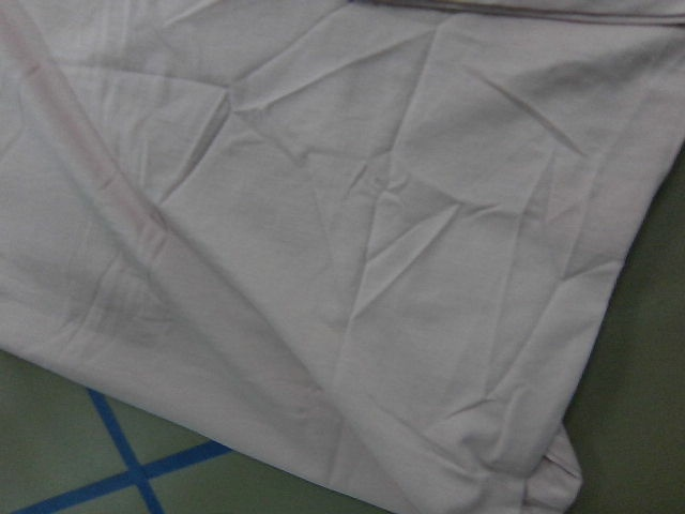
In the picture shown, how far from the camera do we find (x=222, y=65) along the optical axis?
9.77 inches

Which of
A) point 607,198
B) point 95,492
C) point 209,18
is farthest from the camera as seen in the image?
point 95,492

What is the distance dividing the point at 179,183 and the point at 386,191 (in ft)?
0.36

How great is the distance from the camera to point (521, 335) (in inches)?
9.17

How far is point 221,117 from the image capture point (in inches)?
9.96

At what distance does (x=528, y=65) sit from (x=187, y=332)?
21.8cm

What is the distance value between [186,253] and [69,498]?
18.9cm

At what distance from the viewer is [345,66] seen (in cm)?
23.5

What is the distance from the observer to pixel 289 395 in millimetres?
267

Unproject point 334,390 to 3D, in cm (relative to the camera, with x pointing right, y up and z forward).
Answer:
(-0.5, -7.0, 25.8)

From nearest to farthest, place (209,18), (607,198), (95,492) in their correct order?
(607,198) → (209,18) → (95,492)

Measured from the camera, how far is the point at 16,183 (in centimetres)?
28.5

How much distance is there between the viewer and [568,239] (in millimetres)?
225

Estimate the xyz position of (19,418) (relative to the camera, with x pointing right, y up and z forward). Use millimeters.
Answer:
(-208, -104, 316)

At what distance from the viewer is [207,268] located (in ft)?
0.88

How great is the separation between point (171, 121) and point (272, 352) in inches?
5.22

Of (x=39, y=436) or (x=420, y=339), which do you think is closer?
(x=420, y=339)

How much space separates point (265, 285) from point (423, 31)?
0.15 m

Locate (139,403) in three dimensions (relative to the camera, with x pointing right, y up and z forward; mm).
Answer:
(-120, -87, 291)

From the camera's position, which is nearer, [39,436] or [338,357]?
[338,357]

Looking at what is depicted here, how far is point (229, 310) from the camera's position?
26.8 centimetres

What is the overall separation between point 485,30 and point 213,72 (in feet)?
0.43

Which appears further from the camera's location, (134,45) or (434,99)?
(134,45)
